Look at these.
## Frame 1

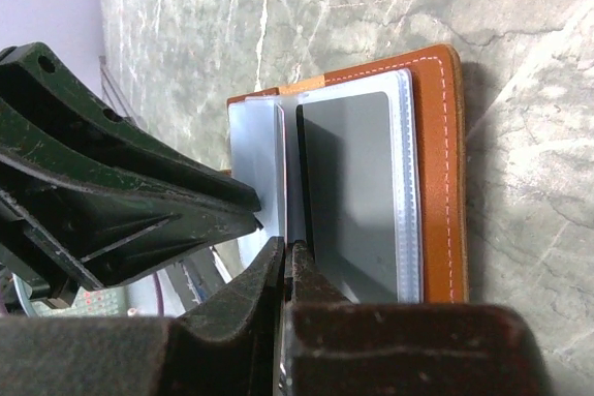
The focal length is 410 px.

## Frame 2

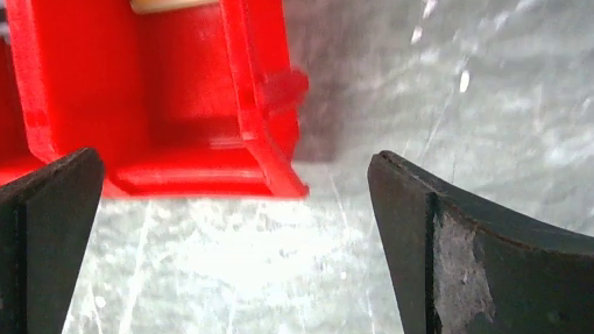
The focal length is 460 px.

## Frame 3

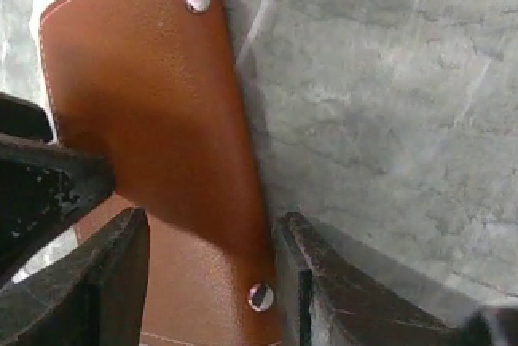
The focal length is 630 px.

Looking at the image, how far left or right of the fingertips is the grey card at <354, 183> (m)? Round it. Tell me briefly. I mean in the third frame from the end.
About 0.02 meters to the right, I think.
